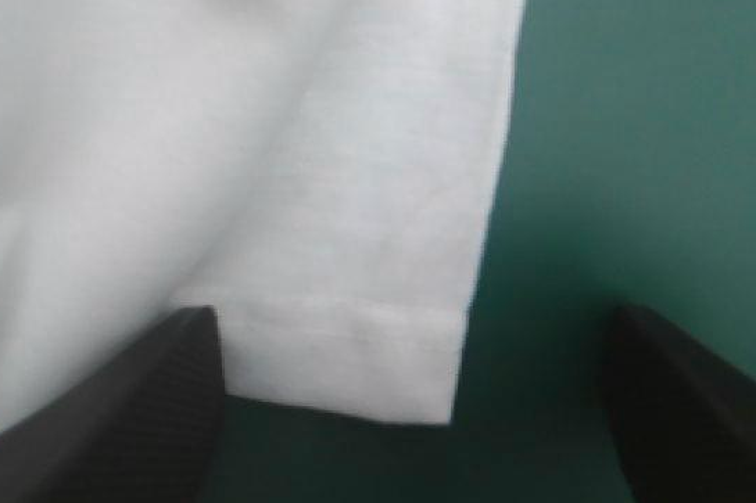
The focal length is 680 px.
[request] Please estimate the fingertips' distance from the T-shirt at (x=346, y=360). Measure in inches.
[reply] 0.5 in.
